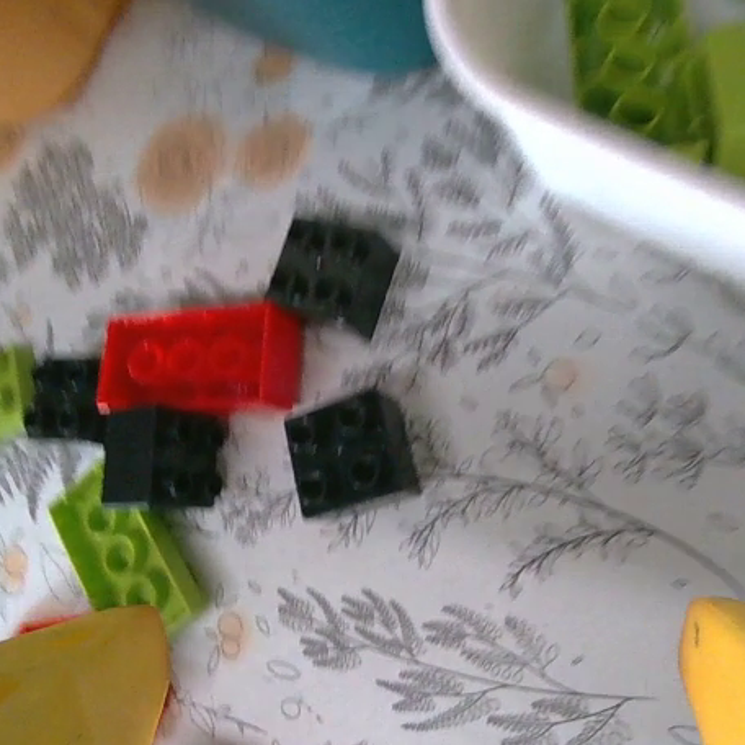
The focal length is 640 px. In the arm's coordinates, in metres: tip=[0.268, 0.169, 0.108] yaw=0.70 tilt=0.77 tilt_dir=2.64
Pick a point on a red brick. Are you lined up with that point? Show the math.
Red brick: at (200, 356)
Going straight down, the gripper lands at: (530, 599)
Error right in the picture ≈ -0.097 m
Error up in the picture ≈ 0.075 m
Picture right, in the arm's axes = (cos(yaw), sin(yaw)) = (cos(0.70), sin(0.70)) = (0.765, 0.644)
Picture up, in the arm's axes = (-sin(yaw), cos(yaw)) = (-0.644, 0.765)
Move = error right × picture right + error up × picture up = -0.097 × (0.765, 0.644) + 0.075 × (-0.644, 0.765) = (-0.123, -0.005) m
New position = tip + move = (0.268, 0.169) + (-0.123, -0.005) = (0.145, 0.164) m
Length of the move = √((-0.123)² + (-0.005)²) = 0.123 m
Lined up (within 0.02 m)? 0.123 ≥ 0.02, so no
